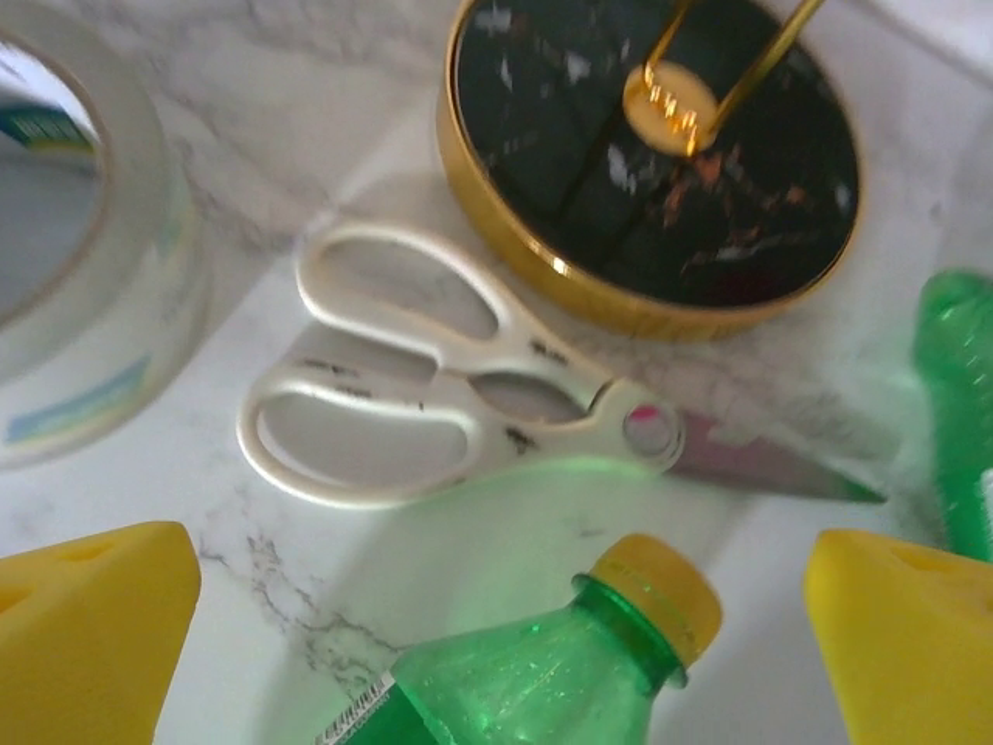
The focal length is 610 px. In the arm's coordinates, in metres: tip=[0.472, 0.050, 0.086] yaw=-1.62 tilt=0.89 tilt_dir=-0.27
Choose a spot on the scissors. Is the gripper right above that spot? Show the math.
Scissors: at (467, 388)
Where the gripper would land: (431, 568)
Offset right in the picture ≈ 0.007 m
Offset up in the picture ≈ 0.048 m
Picture right, in the arm's axes = (cos(yaw), sin(yaw)) = (cos(-1.62), sin(-1.62)) = (-0.049, -0.999)
Picture up, in the arm's axes = (-sin(yaw), cos(yaw)) = (0.999, -0.049)
Move = offset right × picture right + offset up × picture up = 0.007 × (-0.049, -0.999) + 0.048 × (0.999, -0.049) = (0.048, -0.009) m
Target = tip + move = (0.472, 0.050) + (0.048, -0.009) = (0.520, 0.041) m
Length of the move = √(0.048² + (-0.009)²) = 0.049 m
Lined up (within 0.02 m)? 0.049 ≥ 0.02, so no
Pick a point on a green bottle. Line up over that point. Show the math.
Green bottle: at (543, 666)
Where the gripper would land: (431, 568)
Offset right in the picture ≈ 0.017 m
Offset up in the picture ≈ -0.019 m
Picture right, in the arm's axes = (cos(yaw), sin(yaw)) = (cos(-1.62), sin(-1.62)) = (-0.049, -0.999)
Picture up, in the arm's axes = (-sin(yaw), cos(yaw)) = (0.999, -0.049)
Move = offset right × picture right + offset up × picture up = 0.017 × (-0.049, -0.999) + (-0.019) × (0.999, -0.049) = (-0.020, -0.016) m
Target = tip + move = (0.472, 0.050) + (-0.020, -0.016) = (0.452, 0.034) m
Length of the move = √((-0.020)² + (-0.016)²) = 0.026 m
Lined up before the move (within 0.02 m)? 0.026 ≥ 0.02, so no
